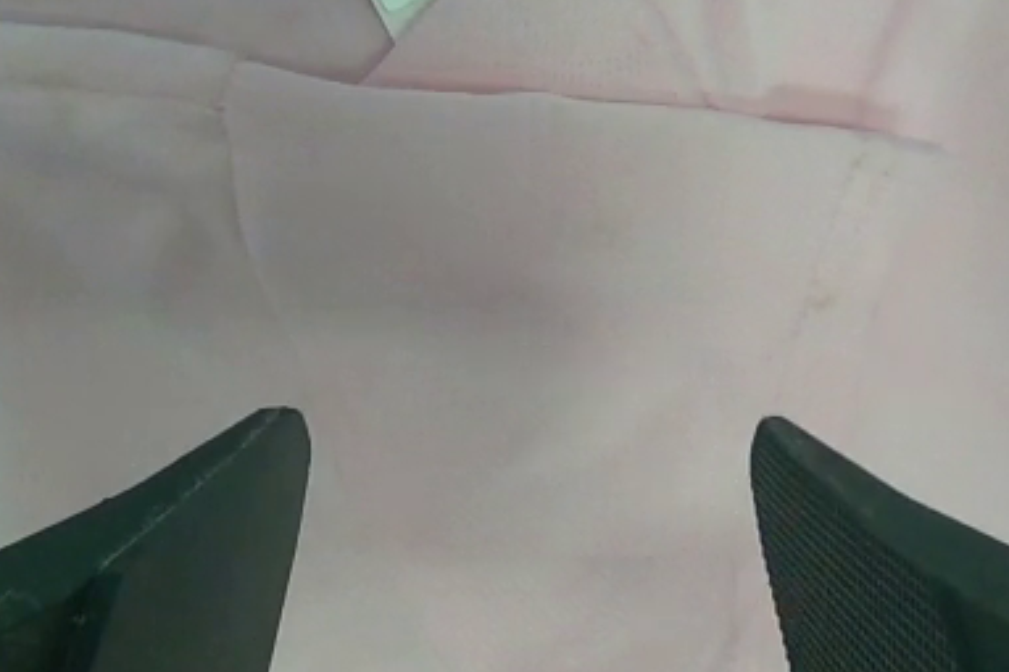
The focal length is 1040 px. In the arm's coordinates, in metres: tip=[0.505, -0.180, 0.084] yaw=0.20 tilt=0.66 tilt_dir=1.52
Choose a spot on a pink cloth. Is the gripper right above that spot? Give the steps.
Pink cloth: at (723, 156)
Where the gripper would land: (466, 329)
Error right in the image ≈ 0.052 m
Error up in the image ≈ 0.033 m
Image right, in the arm's axes = (cos(yaw), sin(yaw)) = (cos(0.20), sin(0.20)) = (0.980, 0.199)
Image up, in the arm's axes = (-sin(yaw), cos(yaw)) = (-0.199, 0.980)
Move = error right * image right + error up * image up = 0.052 * (0.980, 0.199) + 0.033 * (-0.199, 0.980) = (0.044, 0.043) m
Target = tip + move = (0.505, -0.180) + (0.044, 0.043) = (0.549, -0.137) m
Distance to move = sqrt(0.044^2 + 0.043^2) = 0.062 m
Lined up (within 0.02 m)? 0.062 >= 0.02, so no
